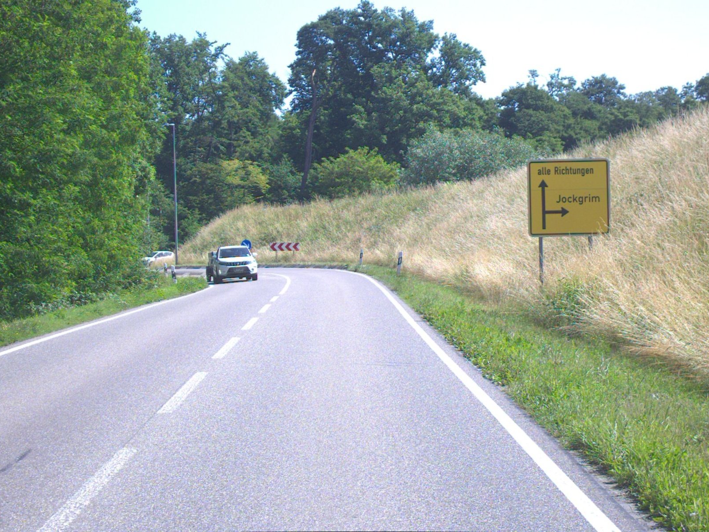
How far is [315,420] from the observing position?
487 inches

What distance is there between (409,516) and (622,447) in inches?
87.9

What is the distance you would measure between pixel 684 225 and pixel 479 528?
1561 centimetres

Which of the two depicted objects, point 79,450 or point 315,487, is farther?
point 79,450

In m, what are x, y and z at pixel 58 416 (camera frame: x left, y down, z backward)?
(2.44, 1.23, -12.50)

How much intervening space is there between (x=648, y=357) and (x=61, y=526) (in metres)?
9.87

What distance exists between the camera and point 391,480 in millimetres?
9430

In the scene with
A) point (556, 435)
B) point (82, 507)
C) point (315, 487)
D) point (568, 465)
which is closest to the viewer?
point (82, 507)

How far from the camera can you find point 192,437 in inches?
445

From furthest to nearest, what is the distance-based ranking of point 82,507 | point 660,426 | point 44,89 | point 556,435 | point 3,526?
point 44,89 > point 556,435 > point 660,426 > point 82,507 > point 3,526

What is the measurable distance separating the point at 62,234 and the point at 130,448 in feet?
75.9

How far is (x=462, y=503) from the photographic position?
8590mm

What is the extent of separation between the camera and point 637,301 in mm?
19972

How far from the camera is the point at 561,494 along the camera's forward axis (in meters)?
8.97

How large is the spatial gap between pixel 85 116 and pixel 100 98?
5.41 m

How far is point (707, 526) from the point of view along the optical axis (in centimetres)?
744

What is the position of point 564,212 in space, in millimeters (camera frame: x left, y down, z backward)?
(-3857, -977, -27920)

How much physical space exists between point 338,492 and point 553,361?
7508 millimetres

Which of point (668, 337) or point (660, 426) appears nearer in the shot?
point (660, 426)

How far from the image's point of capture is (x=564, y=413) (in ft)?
40.2

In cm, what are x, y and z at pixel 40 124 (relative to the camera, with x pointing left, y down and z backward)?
(677, -304, -3277)

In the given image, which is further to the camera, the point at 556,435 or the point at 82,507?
the point at 556,435

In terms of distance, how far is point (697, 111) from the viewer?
4243 cm
